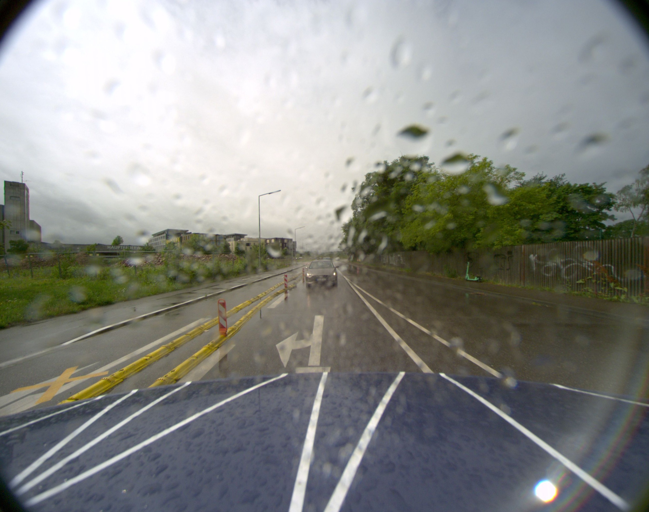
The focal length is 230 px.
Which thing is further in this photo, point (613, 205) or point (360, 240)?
point (613, 205)

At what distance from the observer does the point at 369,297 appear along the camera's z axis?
9.65 m

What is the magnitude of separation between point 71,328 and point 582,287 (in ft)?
52.9

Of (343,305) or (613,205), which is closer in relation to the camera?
(343,305)

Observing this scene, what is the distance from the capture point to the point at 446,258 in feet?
56.0

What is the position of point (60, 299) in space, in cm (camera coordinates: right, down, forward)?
(-904, 141, 777)

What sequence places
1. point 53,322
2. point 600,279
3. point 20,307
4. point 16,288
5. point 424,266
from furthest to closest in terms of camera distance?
point 424,266
point 16,288
point 600,279
point 20,307
point 53,322

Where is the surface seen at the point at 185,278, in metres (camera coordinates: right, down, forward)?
(-7.83, 1.10, 12.76)

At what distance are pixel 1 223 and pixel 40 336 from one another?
8583 millimetres

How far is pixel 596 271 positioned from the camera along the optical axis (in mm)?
8058

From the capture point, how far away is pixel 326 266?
47.4ft

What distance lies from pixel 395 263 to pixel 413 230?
10.0 meters

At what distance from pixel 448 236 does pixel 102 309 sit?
18019 millimetres

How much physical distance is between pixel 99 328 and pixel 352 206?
34306mm

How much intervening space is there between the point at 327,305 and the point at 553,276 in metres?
9.61

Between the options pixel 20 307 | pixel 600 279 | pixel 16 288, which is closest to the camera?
pixel 20 307

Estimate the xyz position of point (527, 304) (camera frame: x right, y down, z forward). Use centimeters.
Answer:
(717, 162, 810)

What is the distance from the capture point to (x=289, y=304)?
8.19 m

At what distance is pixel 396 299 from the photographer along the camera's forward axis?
360 inches

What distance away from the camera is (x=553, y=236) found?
1735 inches

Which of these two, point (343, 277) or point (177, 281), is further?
point (343, 277)

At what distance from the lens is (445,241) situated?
49.5 ft

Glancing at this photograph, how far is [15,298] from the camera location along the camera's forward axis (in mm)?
9102
